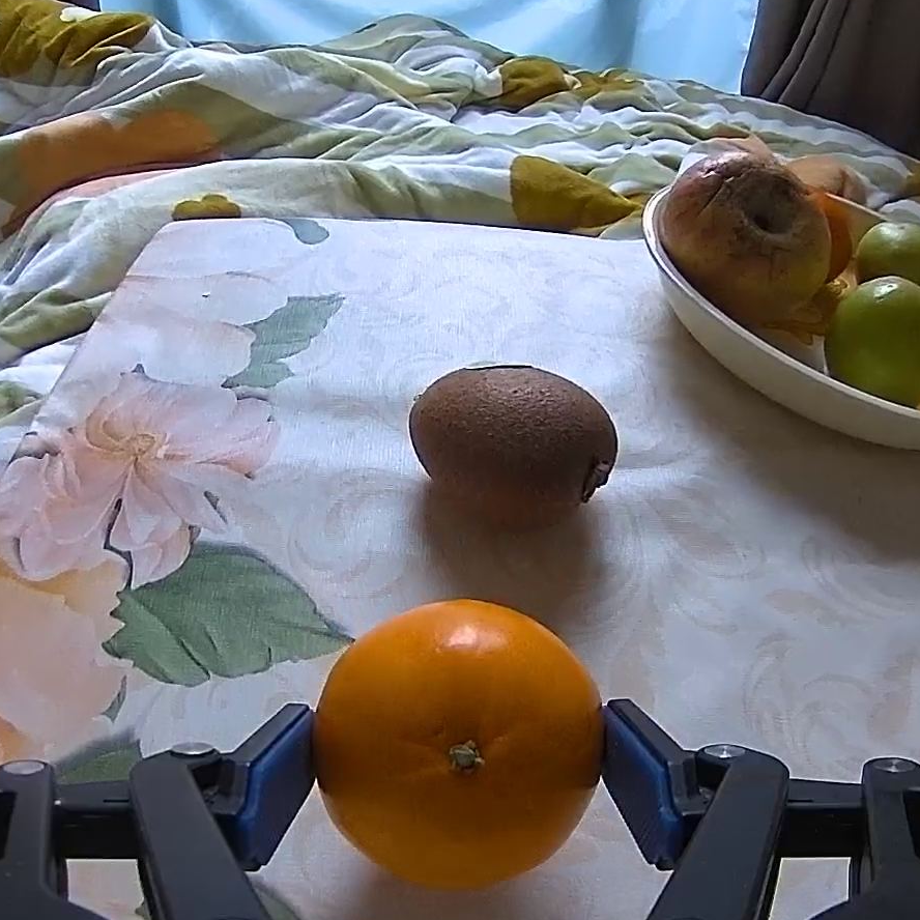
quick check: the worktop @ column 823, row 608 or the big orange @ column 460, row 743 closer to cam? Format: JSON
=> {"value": "big orange"}
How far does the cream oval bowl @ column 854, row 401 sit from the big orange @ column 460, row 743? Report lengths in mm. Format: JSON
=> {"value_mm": 196}
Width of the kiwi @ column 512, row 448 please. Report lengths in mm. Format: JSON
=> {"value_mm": 59}
